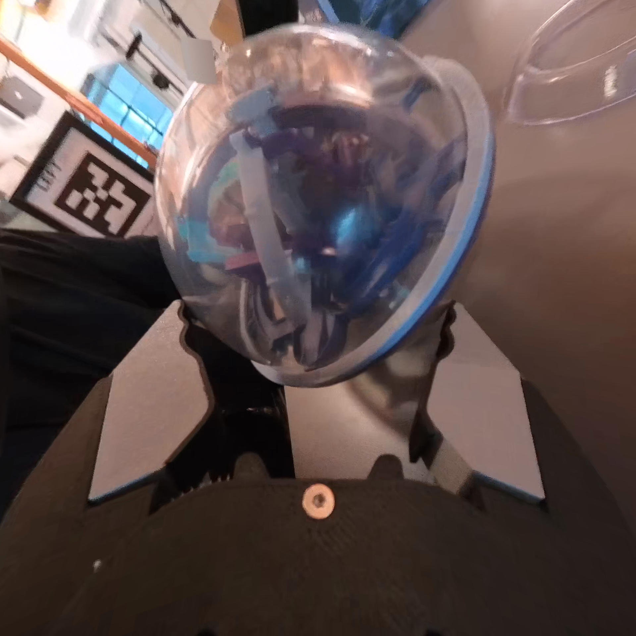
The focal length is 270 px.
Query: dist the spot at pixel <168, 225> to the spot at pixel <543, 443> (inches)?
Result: Best guess: 5.3 in.
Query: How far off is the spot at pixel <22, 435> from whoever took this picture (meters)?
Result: Around 0.220 m.
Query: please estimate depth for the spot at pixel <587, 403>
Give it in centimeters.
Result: Roughly 10.8 cm from the viewpoint.
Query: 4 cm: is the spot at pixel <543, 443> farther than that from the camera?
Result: Yes.
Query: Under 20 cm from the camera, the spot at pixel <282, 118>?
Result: Yes.
